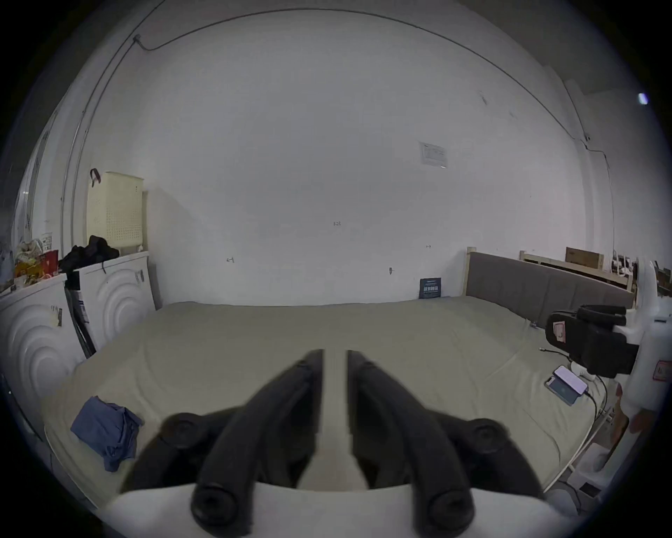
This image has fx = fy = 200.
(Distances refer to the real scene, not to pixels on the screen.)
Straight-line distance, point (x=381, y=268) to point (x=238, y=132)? My estimate is 48.8 inches.
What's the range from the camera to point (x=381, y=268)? 47.1 inches from the camera.
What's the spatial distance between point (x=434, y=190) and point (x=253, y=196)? The distance is about 44.9 inches.
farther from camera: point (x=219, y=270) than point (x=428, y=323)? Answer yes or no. yes
